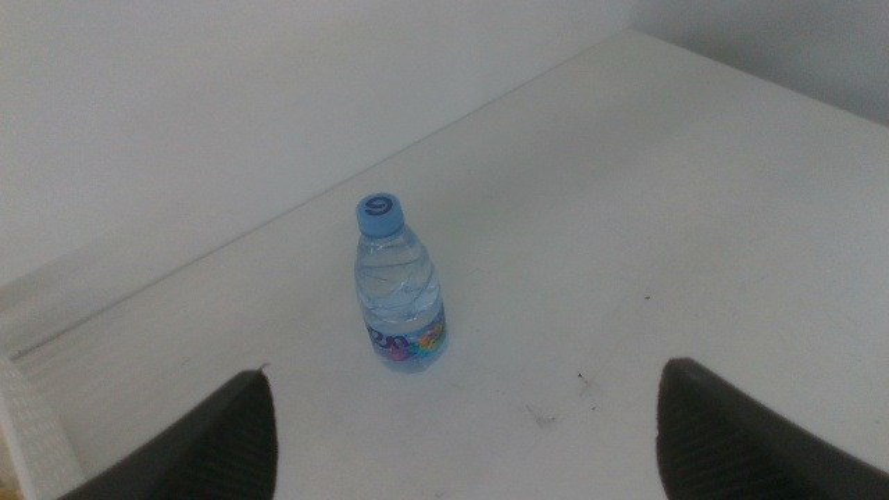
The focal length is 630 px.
The bottle, left of the hand or right of it? Answer: Left
Approach-axis distance from fingertips to the bottle, please. Answer: 0.307 metres
